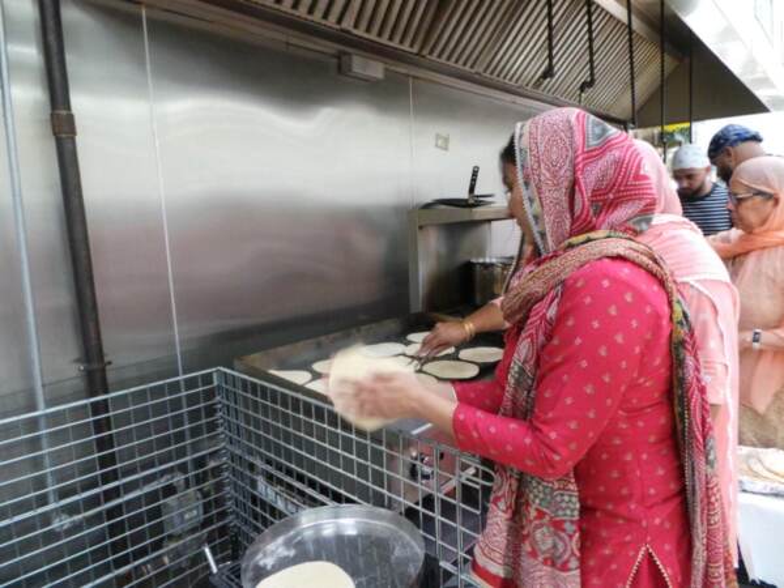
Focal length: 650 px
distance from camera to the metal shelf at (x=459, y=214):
2.65 m
